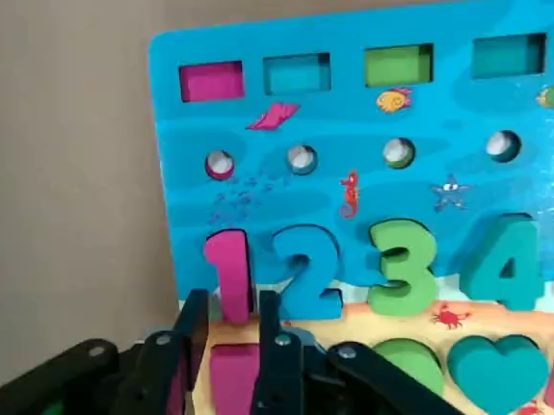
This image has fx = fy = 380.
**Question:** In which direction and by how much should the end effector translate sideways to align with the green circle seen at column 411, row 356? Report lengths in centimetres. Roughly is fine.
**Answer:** It comes to 7 cm right.

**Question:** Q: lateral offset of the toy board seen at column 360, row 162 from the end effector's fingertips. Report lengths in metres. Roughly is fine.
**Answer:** Maybe 0.05 m right.

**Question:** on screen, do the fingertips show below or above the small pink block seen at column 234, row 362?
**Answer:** In the image, the fingertips are above the small pink block seen at column 234, row 362.

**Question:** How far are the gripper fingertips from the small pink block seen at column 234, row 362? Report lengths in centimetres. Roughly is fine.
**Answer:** Around 2 cm, I'd say.

